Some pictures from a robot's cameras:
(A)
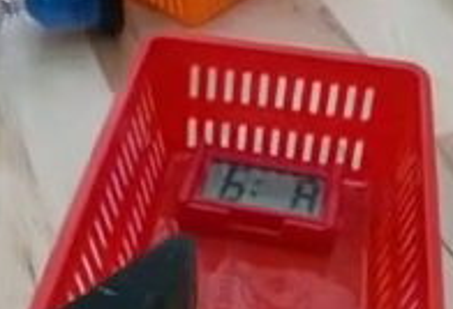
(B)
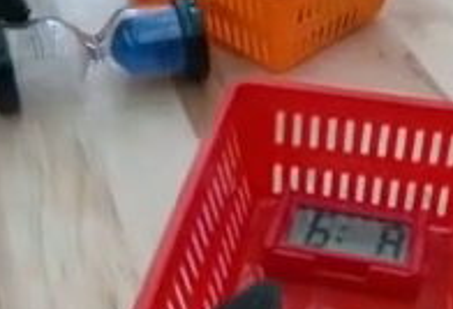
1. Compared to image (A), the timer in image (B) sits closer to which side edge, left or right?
right
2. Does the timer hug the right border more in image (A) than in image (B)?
no
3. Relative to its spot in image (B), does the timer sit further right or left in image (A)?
left
